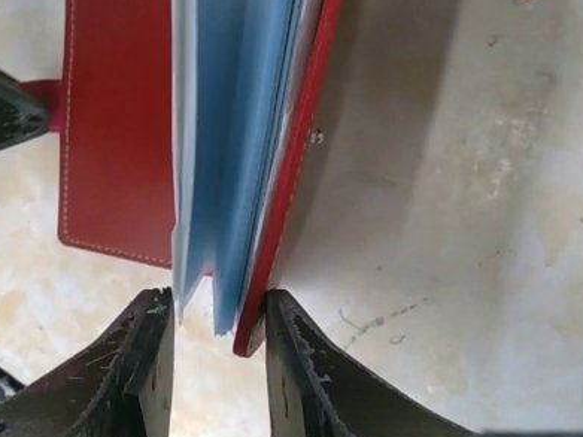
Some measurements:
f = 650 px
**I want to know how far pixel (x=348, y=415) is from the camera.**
0.079 m

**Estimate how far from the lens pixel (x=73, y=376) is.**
0.090 m

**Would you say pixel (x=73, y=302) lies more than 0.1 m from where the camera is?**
yes

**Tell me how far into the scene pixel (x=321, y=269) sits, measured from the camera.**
0.206 m

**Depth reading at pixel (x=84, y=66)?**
0.220 m

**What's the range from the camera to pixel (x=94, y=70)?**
0.218 m

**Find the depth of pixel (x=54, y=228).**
0.257 m

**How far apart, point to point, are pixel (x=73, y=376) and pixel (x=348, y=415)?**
0.039 m

